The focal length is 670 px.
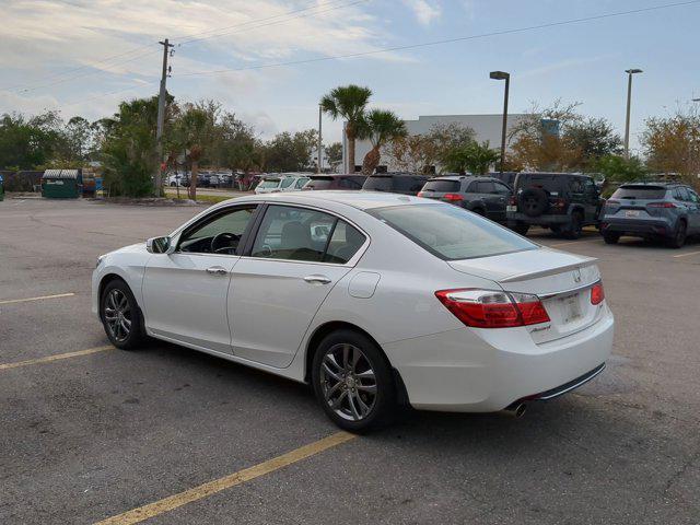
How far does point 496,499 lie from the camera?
11.3ft

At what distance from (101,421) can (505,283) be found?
2.77 m

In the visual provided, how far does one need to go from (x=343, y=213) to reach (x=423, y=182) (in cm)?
1616

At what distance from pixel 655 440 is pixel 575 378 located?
69 centimetres

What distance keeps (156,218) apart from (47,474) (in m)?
21.5

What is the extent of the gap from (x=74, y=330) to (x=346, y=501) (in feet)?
14.6

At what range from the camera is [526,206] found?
1792 cm

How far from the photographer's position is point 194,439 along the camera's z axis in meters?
4.16

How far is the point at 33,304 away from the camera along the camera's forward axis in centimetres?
807

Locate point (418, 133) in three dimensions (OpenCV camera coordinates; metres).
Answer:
(4.98, -9.37, 48.88)

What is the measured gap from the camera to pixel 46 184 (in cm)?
3800

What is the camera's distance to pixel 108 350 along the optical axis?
6121 mm

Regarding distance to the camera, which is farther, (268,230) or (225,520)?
(268,230)

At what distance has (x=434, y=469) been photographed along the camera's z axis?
3768 mm

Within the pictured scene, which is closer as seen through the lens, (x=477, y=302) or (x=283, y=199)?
(x=477, y=302)

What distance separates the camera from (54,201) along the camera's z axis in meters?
35.3

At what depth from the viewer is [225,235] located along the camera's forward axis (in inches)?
222

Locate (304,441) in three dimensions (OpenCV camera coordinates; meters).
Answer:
(-0.28, 1.11, 4.15)

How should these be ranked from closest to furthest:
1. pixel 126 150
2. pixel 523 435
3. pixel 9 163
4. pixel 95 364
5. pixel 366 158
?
1. pixel 523 435
2. pixel 95 364
3. pixel 126 150
4. pixel 366 158
5. pixel 9 163

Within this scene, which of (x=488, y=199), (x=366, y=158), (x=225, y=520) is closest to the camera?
(x=225, y=520)

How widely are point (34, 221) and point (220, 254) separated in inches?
748

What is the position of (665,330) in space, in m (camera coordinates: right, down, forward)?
(3.40, 0.74, 7.23)

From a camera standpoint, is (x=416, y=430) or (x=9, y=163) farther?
(x=9, y=163)
